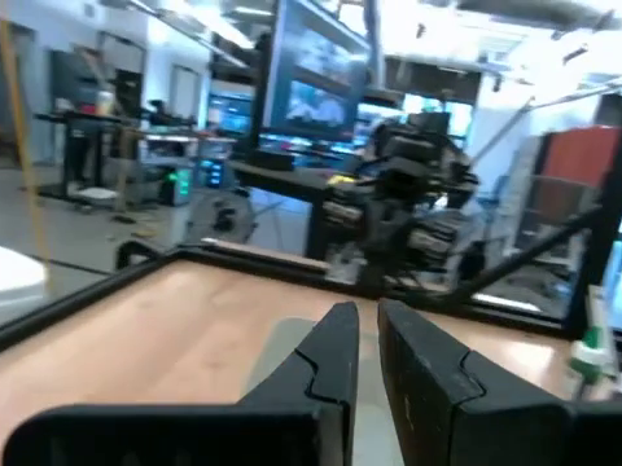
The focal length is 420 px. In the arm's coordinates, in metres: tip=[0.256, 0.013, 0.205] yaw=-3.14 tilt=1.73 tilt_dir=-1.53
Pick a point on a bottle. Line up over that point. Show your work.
Bottle: pixel (588, 355)
Going straight down, the gripper lands: below the image
Gap right in the image ≈ 0.291 m
Gap up in the image ≈ 0.310 m
Image right, in the arm's axes = (cos(yaw), sin(yaw)) = (cos(-3.14), sin(-3.14)) = (-1.000, -0.002)
Image up, in the arm's axes = (-sin(yaw), cos(yaw)) = (0.002, -1.000)
Move = gap right * image right + gap up * image up = 0.291 * (-1.000, -0.002) + 0.310 * (0.002, -1.000) = (-0.290, -0.311) m
Target = tip + move = (0.256, 0.013) + (-0.290, -0.311) = (-0.034, -0.298) m
Length of the move = sqrt((-0.290)^2 + (-0.311)^2) = 0.425 m
Lined up before the move (within 0.02 m)? 0.425 >= 0.02, so no
